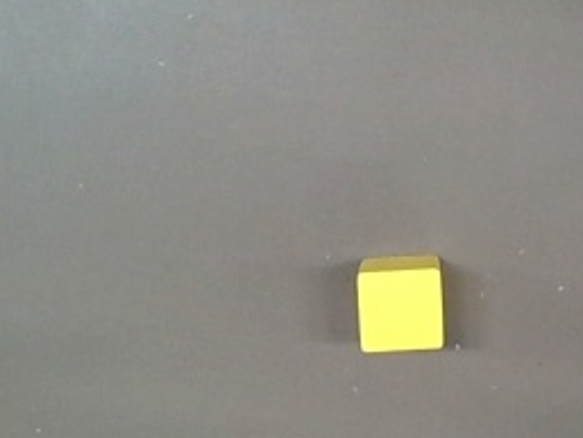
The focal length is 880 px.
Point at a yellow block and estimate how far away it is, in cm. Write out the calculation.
Location: (398, 289)
Opposite edges: (400, 257), (400, 350)
Size in the image = 350 - 257 = 93 px
True size ~ 5.6 cm
Depth = focal length * true size / size in the image = 880 * 5.6 / 93 = 53.0 cm
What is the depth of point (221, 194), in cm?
56.7
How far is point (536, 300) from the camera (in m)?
0.573
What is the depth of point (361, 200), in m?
0.566
